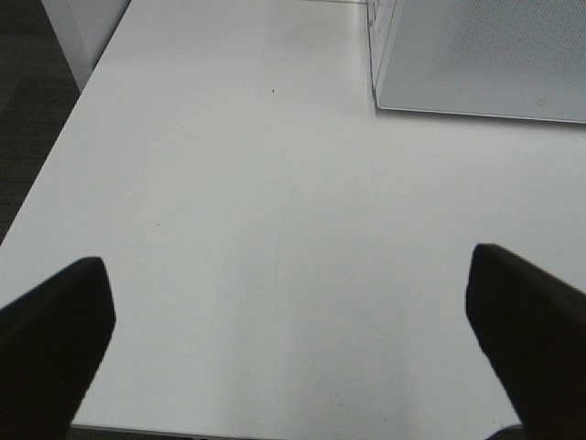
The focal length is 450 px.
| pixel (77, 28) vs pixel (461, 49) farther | pixel (77, 28) |
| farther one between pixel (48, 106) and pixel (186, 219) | pixel (48, 106) |
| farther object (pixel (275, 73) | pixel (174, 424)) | pixel (275, 73) |
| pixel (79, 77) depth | 606 millimeters |
